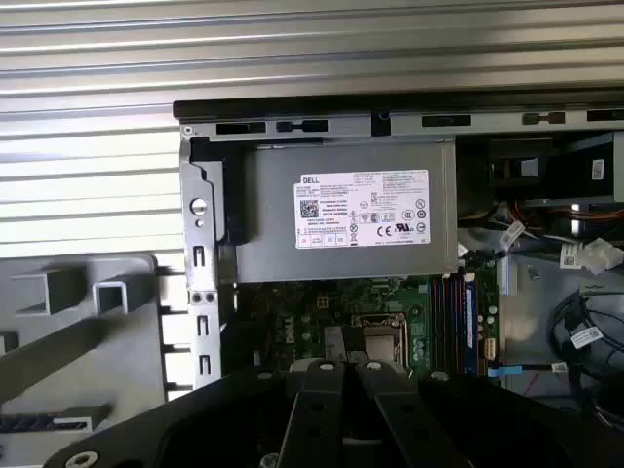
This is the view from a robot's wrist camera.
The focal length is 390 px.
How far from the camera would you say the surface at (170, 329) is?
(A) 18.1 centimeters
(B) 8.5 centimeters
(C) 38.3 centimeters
C
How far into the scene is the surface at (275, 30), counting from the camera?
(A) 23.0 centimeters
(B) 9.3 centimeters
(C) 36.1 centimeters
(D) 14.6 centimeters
C
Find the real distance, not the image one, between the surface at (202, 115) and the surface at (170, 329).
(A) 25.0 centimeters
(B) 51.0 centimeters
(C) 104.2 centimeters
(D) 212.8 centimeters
A
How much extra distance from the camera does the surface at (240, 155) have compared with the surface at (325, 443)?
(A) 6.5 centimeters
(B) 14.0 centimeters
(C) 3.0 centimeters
B
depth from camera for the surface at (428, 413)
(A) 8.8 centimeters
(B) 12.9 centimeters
A
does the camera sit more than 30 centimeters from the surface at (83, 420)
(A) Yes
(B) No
A
